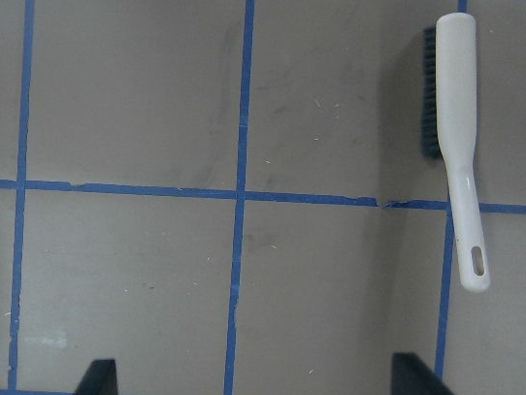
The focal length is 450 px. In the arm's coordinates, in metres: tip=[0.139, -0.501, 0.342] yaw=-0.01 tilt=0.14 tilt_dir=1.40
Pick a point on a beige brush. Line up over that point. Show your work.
Beige brush: at (456, 115)
Where the gripper would land: (224, 265)
Error right in the image ≈ 0.233 m
Error up in the image ≈ 0.150 m
Image right, in the arm's axes = (cos(yaw), sin(yaw)) = (cos(-0.01), sin(-0.01)) = (1.000, -0.010)
Image up, in the arm's axes = (-sin(yaw), cos(yaw)) = (0.010, 1.000)
Move = error right * image right + error up * image up = 0.233 * (1.000, -0.010) + 0.150 * (0.010, 1.000) = (0.235, 0.148) m
New position = tip + move = (0.139, -0.501) + (0.235, 0.148) = (0.374, -0.353) m
Distance to move = sqrt(0.235^2 + 0.148^2) = 0.278 m
Already lined up (within 0.02 m)? 0.278 >= 0.02, so no
